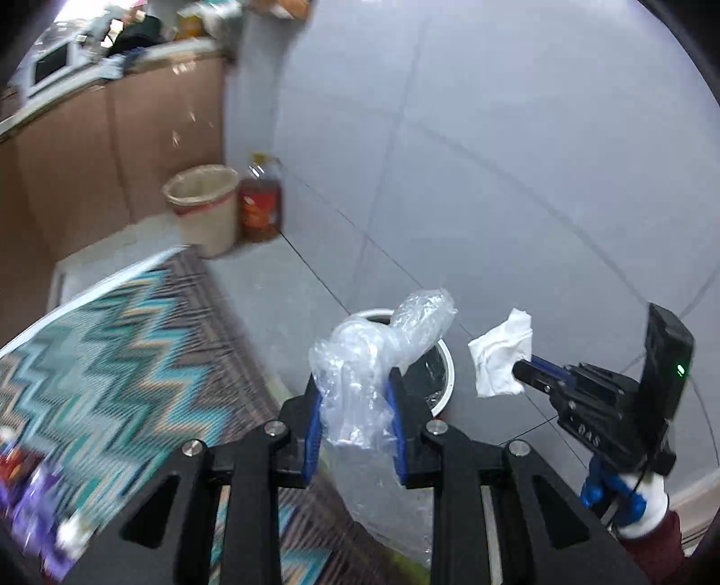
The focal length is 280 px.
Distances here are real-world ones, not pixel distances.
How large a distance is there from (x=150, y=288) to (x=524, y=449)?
0.34 meters

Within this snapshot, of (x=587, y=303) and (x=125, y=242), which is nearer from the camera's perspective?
(x=587, y=303)

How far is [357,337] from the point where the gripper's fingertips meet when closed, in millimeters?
19

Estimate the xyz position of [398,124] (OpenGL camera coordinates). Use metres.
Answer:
(0.082, 0.351, -0.458)

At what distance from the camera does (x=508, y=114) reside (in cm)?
29.2

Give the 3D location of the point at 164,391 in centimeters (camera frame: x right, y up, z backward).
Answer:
(-16.8, -7.7, -19.0)

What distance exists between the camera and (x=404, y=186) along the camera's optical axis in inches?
20.41

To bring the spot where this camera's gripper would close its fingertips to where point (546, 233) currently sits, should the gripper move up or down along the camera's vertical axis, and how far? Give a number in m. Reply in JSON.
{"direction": "up", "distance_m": 0.139}

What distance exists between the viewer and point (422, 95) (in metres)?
0.38

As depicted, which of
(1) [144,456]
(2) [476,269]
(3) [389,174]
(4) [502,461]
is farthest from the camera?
(3) [389,174]

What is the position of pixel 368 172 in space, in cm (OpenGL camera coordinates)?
(2.6, 29.8, -58.1)

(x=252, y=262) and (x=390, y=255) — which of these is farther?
(x=252, y=262)

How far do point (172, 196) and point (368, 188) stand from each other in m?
0.67

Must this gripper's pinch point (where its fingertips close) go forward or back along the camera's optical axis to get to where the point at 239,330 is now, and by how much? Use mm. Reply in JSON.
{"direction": "forward", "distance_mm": 116}

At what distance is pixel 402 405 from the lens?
0.09 m

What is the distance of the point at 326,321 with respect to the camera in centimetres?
86.5

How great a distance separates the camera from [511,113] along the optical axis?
0.938 feet

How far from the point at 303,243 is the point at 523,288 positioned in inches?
30.19

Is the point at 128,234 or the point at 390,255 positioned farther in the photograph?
the point at 128,234

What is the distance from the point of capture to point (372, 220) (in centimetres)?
63.9

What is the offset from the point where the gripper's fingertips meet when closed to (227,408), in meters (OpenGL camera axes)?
(-0.106, -0.051, -0.067)

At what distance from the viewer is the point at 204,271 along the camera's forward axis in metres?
0.27

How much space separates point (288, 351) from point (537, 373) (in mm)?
684

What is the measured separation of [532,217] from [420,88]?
300mm

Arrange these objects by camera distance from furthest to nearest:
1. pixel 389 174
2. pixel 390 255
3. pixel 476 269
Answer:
pixel 390 255 > pixel 389 174 > pixel 476 269

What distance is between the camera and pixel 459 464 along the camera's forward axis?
2.45 inches

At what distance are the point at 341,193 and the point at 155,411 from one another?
651 millimetres
